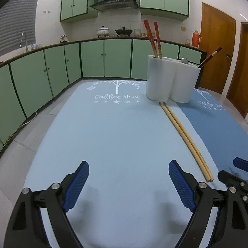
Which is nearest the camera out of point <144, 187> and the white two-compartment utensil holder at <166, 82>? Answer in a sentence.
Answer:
In the comparison between point <144, 187> and the white two-compartment utensil holder at <166, 82>, the closer to the camera is point <144, 187>.
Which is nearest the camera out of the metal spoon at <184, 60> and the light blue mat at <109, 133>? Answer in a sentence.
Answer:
In the comparison between the metal spoon at <184, 60> and the light blue mat at <109, 133>, the closer to the camera is the light blue mat.
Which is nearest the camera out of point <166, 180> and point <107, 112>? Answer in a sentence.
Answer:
In the comparison between point <166, 180> and point <107, 112>, the closer to the camera is point <166, 180>.
